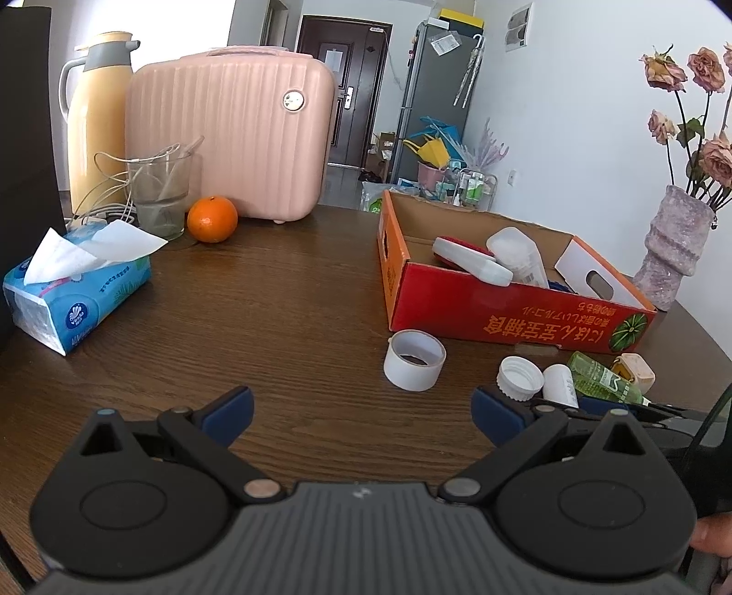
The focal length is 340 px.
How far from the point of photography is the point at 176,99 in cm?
33.4

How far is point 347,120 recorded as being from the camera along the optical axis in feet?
13.37

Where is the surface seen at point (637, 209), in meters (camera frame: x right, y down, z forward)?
(0.863, -0.302, 0.792)

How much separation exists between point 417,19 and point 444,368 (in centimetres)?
474.2

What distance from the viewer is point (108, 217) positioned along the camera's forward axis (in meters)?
0.42

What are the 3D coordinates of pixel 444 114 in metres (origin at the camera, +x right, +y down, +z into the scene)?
(0.697, -1.637, 2.554)

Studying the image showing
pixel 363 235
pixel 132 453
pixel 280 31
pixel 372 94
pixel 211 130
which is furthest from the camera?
pixel 372 94

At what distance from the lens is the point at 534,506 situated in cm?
5.0

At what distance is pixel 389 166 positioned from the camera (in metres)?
3.10

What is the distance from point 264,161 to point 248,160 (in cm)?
2.2

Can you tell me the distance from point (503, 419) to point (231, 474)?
0.09 m

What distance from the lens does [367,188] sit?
2.68 m

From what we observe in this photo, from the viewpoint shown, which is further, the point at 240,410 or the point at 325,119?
the point at 325,119

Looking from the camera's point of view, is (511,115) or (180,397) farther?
(511,115)

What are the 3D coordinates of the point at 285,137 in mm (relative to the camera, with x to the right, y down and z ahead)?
(-98, -210, 383)

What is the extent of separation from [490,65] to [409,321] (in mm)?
2693

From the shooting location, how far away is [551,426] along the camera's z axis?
0.267 feet

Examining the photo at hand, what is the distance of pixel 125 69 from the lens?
13.31 inches

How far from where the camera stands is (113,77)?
1.058ft

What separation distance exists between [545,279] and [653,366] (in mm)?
212

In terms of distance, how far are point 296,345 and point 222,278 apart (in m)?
0.13

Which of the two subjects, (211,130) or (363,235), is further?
(363,235)

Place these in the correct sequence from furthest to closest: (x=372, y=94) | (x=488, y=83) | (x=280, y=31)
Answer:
(x=372, y=94), (x=280, y=31), (x=488, y=83)
